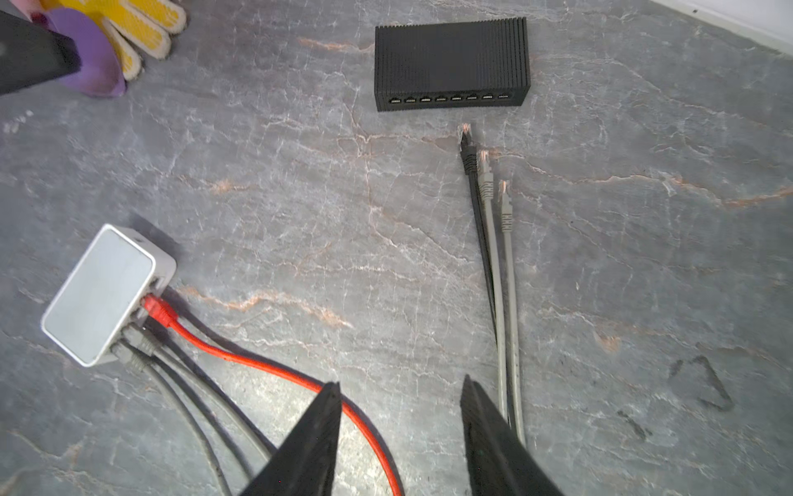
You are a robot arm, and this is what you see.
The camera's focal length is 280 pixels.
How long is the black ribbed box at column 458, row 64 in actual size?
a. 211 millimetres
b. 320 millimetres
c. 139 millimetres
c
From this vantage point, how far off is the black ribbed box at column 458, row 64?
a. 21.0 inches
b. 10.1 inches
b
